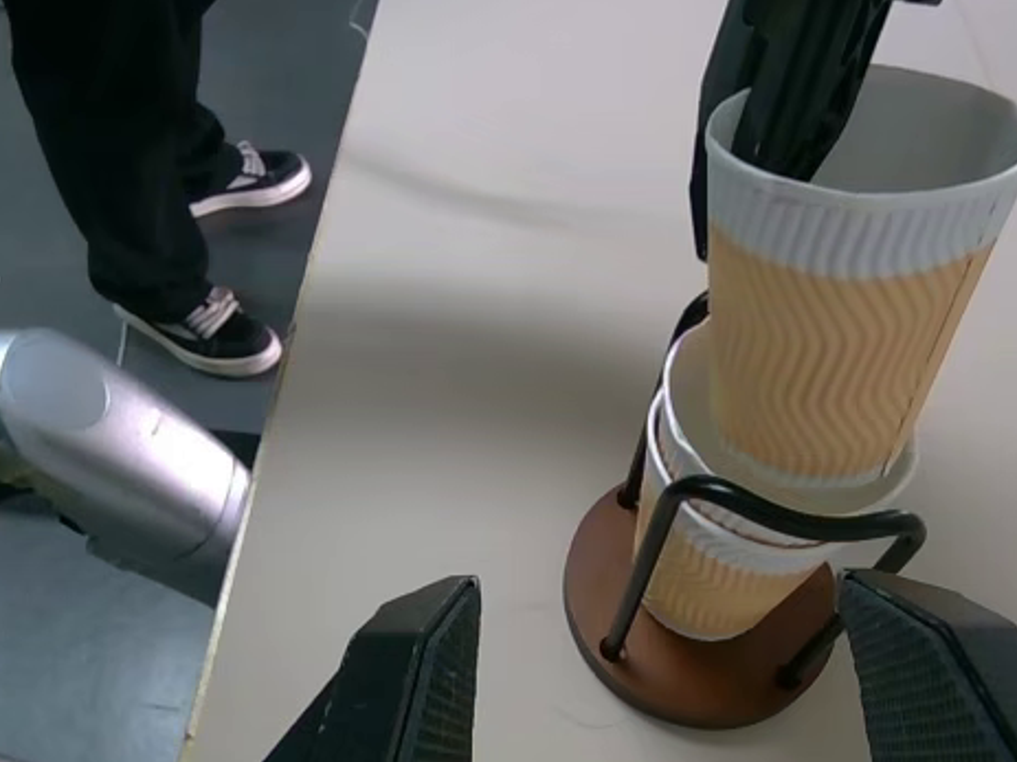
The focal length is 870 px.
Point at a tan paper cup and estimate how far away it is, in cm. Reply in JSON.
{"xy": [844, 273], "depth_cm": 16.9}
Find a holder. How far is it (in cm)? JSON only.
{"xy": [677, 679], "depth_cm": 29.5}
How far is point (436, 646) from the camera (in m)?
0.079
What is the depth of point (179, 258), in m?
1.145
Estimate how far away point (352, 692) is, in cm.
7.4
